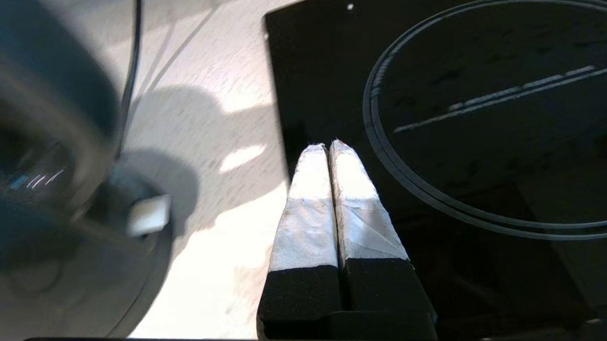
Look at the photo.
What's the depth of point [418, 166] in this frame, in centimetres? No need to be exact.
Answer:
22 centimetres
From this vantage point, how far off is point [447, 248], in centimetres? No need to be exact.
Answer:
19 centimetres
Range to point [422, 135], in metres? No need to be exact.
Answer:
0.23 metres
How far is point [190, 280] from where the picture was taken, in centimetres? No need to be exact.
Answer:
23 centimetres
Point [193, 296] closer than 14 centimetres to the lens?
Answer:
Nope
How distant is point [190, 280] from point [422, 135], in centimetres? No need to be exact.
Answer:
19 centimetres
